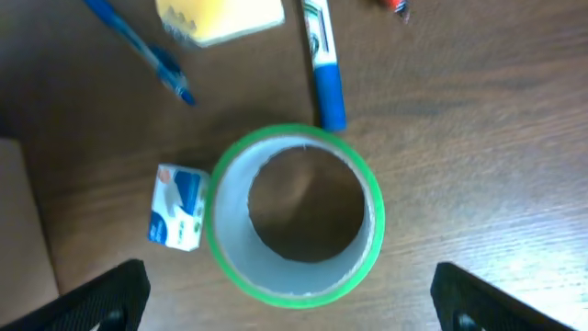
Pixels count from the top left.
- sideways offset of the blue pen near (322, 40) from fingertips: 1.7 cm right
- Wrist image vertical direction from the tool axis for the blue pen near (322, 40): up
- the green tape roll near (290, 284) up/down from approach axis (gripper frame): 5.2 cm down
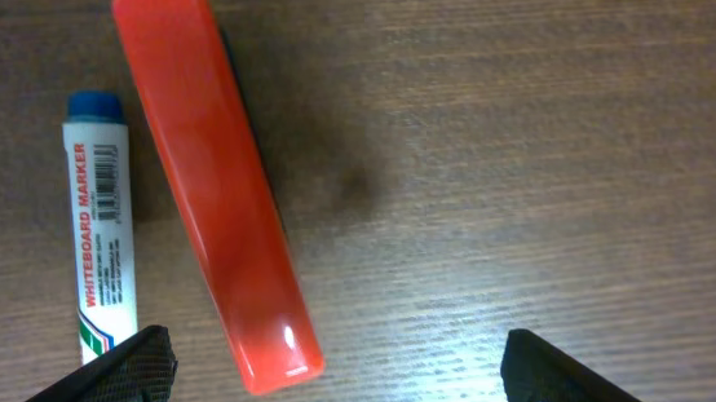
- sideways offset of the white marker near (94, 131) from fingertips: 6.6 cm left
- Wrist image vertical direction from the tool axis for the white marker: up
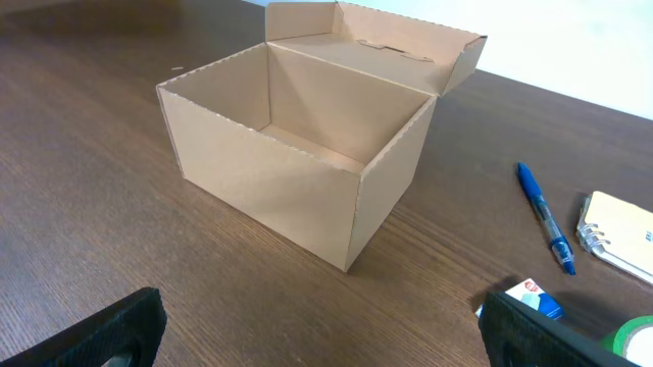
- sideways offset of the blue pen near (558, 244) from fingertips: 20.4 cm right
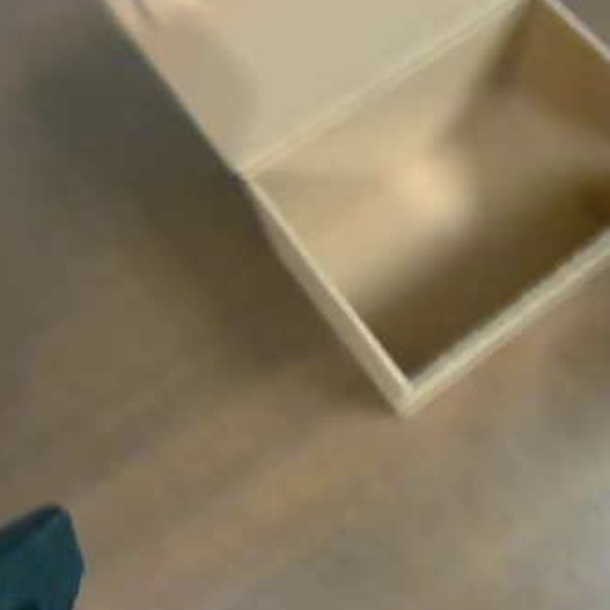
- sideways offset of the box near (458, 155) from fingertips: 5.5 cm right
